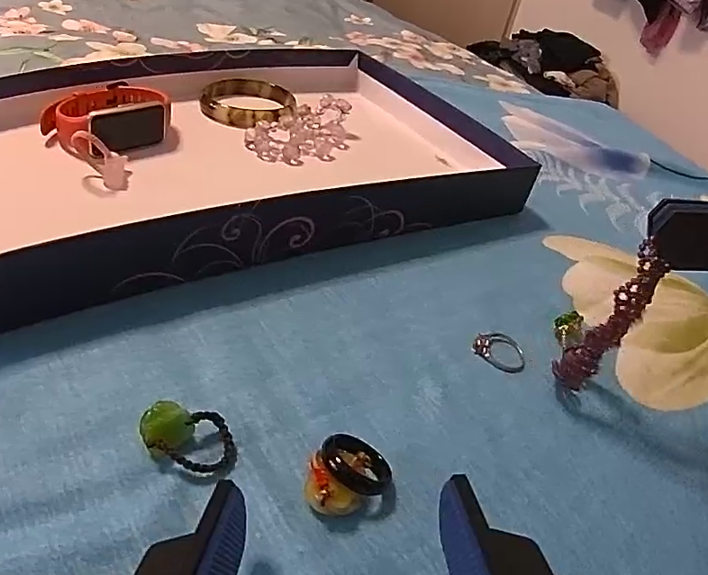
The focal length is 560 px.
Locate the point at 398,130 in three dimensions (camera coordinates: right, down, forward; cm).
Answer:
(3.0, -10.7, 36.5)

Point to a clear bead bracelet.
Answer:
(301, 132)

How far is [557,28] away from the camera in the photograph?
178.7 centimetres

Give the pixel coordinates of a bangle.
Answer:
(247, 103)

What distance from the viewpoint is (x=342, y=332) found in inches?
7.94

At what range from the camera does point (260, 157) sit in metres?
0.290

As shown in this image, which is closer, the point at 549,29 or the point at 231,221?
the point at 231,221

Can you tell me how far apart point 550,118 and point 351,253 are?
1.131 feet

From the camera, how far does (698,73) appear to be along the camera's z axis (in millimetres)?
1385

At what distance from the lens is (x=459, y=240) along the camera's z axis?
0.888 ft

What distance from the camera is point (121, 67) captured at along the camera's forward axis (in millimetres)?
303

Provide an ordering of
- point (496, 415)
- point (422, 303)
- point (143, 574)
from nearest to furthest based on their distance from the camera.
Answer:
point (143, 574)
point (496, 415)
point (422, 303)

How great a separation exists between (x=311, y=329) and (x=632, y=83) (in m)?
1.827

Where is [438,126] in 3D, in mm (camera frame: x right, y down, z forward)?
(55, -106, 352)

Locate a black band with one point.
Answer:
(188, 438)

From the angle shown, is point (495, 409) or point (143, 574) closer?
point (143, 574)

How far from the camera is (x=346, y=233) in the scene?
0.780ft

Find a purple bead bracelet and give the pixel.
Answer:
(613, 327)

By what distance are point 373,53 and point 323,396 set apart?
0.793 m

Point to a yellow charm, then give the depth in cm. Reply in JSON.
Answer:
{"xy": [348, 476], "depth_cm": 14.3}

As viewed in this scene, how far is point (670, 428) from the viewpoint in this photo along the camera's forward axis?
0.200 metres

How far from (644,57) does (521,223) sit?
5.465ft

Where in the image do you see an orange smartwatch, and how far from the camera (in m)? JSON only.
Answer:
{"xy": [107, 119], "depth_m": 0.250}
